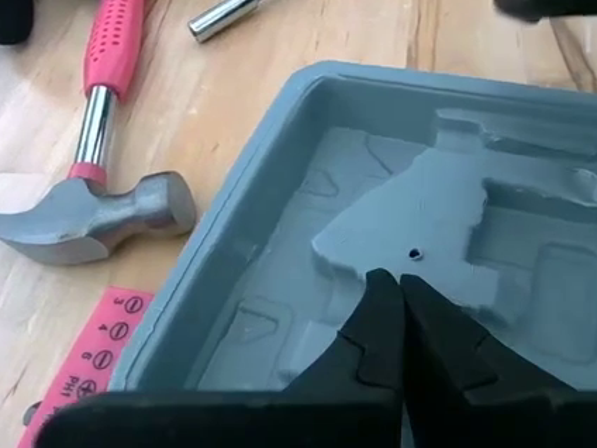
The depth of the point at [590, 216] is 108 mm.
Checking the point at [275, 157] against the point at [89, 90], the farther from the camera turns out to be the point at [89, 90].
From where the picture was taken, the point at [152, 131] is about 167 mm away.
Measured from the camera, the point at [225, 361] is 117 mm away.
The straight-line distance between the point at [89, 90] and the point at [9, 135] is 34 mm.
